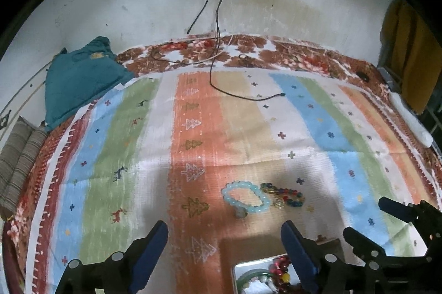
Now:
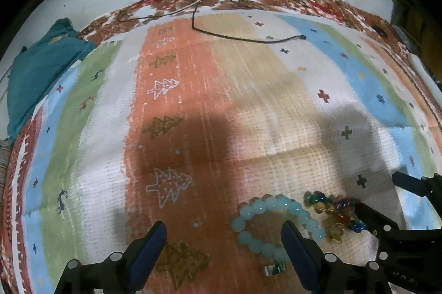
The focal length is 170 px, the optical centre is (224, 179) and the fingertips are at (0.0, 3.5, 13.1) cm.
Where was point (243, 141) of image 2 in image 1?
[231, 156]
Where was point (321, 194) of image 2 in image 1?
[271, 184]
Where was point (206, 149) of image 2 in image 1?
[213, 158]
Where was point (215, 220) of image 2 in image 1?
[214, 190]
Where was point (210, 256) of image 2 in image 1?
[209, 204]
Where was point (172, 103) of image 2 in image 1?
[196, 134]
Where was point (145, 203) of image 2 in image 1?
[179, 178]
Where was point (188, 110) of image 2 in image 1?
[205, 139]
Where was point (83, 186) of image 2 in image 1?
[140, 167]
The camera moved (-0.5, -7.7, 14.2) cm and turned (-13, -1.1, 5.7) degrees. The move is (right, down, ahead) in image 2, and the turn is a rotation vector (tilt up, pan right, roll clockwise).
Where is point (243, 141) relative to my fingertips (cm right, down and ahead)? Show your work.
In image 1: (231, 156)
Lens distortion: small
Without the rotation = (231, 156) rotated by (13, 1.1, -5.7) degrees = (230, 114)
Disparity in y = 114 − 141 = -27 px
Pixels from centre = 114 − 179 = -65 px
Depth = (focal length × move down − pixels from centre × move ahead) ÷ disparity = (170 × (-7.7) − (-65) × 14.2) ÷ (-27) = (-1309 − (-923)) ÷ (-27) = -386 ÷ (-27) = 14.3 cm
Right of the camera = (x − centre x) × depth ÷ focal length = (243 − 224) × 14.3 ÷ 170 = 1.6 cm
Down from the camera = (y − centre y) × depth ÷ focal length = (141 − 179) × 14.3 ÷ 170 = -3.2 cm
Offset = (right, down, depth) − fingertips = (1.6, -3.2, 14.3) − (0.0, 3.5, 13.1) = (1.6, -6.7, 1.2) cm
Is that point where the fingertips would close? no
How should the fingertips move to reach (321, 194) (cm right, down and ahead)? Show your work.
In image 1: (271, 184)
Lens distortion: large, but it has little effect on this depth
Without the rotation = (271, 184) rotated by (13, 1.1, -5.7) degrees = (274, 140)
Disparity in y = 140 − 194 = -54 px
Pixels from centre = 140 − 179 = -39 px
Depth = (focal length × move down − pixels from centre × move ahead) ÷ disparity = (170 × (-7.7) − (-39) × 14.2) ÷ (-54) = (-1309 − (-553.8)) ÷ (-54) = -755.2 ÷ (-54) = 14.0 cm
Right of the camera ≈ 9.1 cm
Down from the camera ≈ 1.4 cm
Offset = (right, down, depth) − fingertips = (9.1, 1.4, 14.0) − (0.0, 3.5, 13.1) = (9.1, -2.1, 0.9) cm
Is that point where the fingertips would close? no
